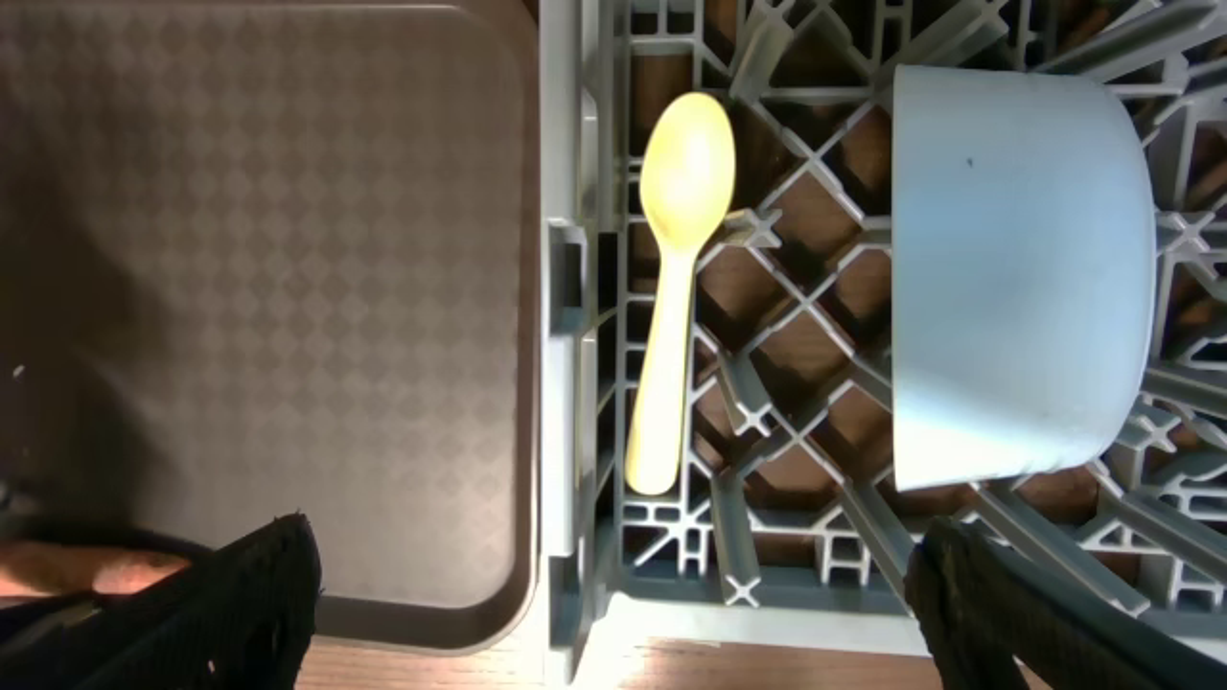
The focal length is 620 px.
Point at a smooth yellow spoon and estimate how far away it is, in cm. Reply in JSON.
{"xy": [687, 161], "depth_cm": 21.2}
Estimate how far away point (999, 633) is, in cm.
7.4
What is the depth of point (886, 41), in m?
0.224
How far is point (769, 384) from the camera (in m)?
0.260
